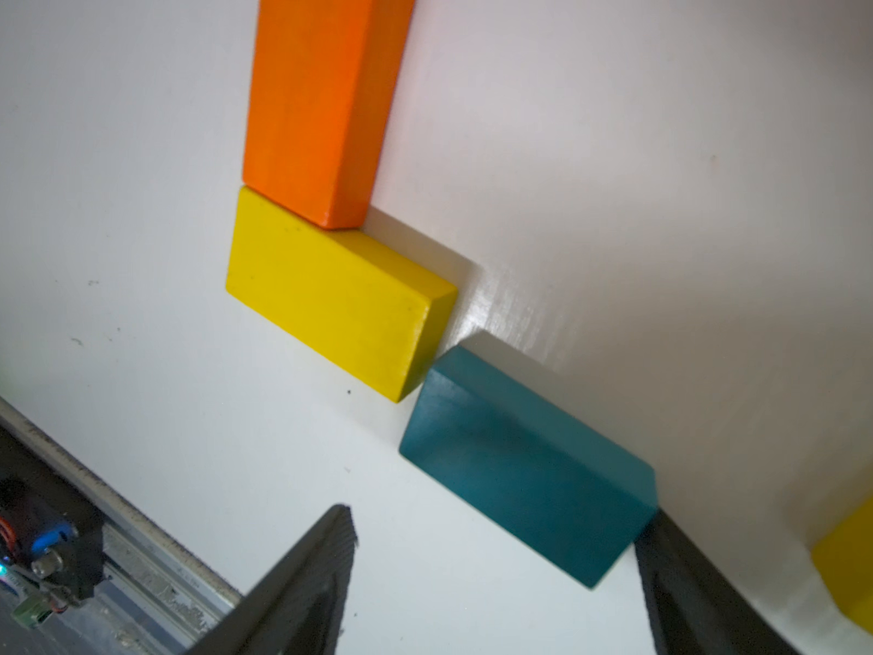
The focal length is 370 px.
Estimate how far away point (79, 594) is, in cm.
19.5
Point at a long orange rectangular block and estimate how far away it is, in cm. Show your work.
Location: (327, 60)
Opposite edges: (250, 98), (387, 116)
Apparent size = sqrt((387 - 250)^2 + (116 - 98)^2) = 138 px
Physical size ≈ 3.2 cm
Depth = focal length * physical size / apparent size = 370 * 3.2 / 138 = 8.6 cm
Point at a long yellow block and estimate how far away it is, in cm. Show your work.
Location: (330, 285)
Opposite edges: (300, 340), (361, 232)
Apparent size = sqrt((361 - 300)^2 + (340 - 232)^2) = 124 px
Physical size ≈ 3.1 cm
Depth = focal length * physical size / apparent size = 370 * 3.1 / 124 = 9.2 cm
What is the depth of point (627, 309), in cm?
8.3
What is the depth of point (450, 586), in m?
0.119
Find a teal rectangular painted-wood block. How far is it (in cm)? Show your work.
Location: (534, 469)
Opposite edges: (422, 389), (635, 538)
Apparent size = sqrt((635 - 422)^2 + (538 - 389)^2) = 260 px
Physical size ≈ 5.7 cm
Depth = focal length * physical size / apparent size = 370 * 5.7 / 260 = 8.1 cm
